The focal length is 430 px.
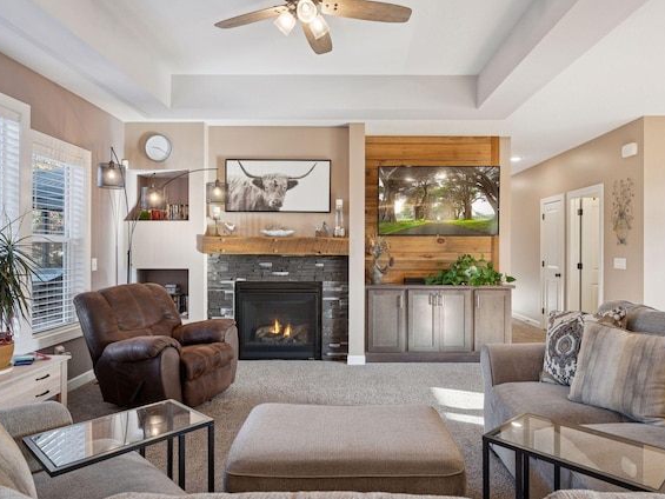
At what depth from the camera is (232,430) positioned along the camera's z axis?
9.53 feet

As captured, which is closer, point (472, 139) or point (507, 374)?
point (507, 374)

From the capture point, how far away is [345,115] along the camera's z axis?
14.2 feet

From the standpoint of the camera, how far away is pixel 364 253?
15.4ft

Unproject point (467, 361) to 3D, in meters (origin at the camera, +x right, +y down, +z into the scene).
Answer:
(1.46, 1.21, 4.58)

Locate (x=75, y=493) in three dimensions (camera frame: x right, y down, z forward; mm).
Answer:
(-819, 781, 1394)

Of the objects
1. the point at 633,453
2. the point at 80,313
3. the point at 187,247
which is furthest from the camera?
the point at 187,247

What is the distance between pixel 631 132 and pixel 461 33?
2.76 m

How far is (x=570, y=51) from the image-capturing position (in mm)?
2766

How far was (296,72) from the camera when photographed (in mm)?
3944

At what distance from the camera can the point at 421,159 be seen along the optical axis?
5.05 meters

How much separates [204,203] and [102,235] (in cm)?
104

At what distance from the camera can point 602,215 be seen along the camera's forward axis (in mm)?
5119

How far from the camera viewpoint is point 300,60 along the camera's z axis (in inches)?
144

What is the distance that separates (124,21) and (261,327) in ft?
10.1

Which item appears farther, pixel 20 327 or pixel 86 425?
pixel 20 327

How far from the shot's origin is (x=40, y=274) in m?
3.64

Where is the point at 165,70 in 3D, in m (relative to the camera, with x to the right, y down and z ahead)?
(-1.49, -1.60, 3.88)

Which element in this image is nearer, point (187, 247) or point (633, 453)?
point (633, 453)

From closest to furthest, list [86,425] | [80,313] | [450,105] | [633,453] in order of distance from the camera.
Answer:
[633,453] → [86,425] → [80,313] → [450,105]

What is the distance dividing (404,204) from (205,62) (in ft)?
8.28

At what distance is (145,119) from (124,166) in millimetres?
663

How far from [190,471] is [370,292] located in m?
2.68
